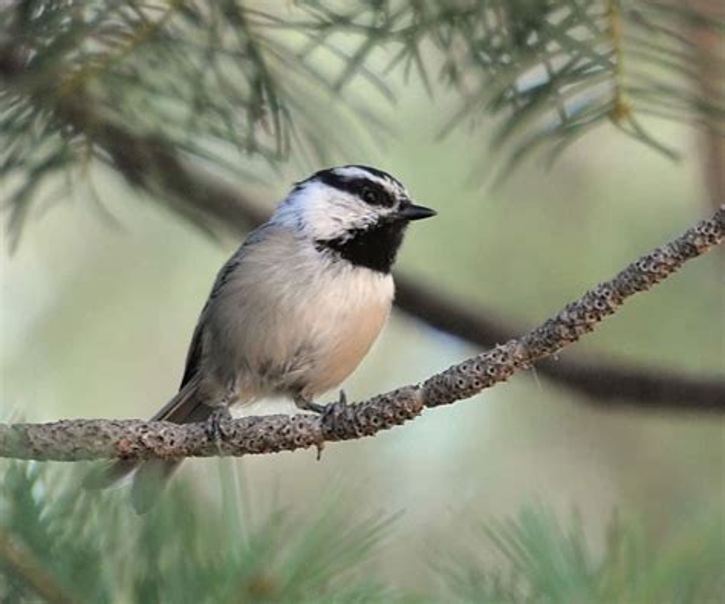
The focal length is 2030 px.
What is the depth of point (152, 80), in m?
0.443
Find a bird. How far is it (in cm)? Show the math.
Pixel: (291, 306)
Endpoints: (132, 499), (395, 178)
Span in the image = √((395 − 132)² + (499 − 178)²) = 415 px
Actual span ≈ 11.1 cm
Depth = focal length × actual span ÷ span in the image = 2030 × 11.1 ÷ 415 = 54.3 cm
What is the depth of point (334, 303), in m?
0.532
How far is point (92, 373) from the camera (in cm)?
62.6
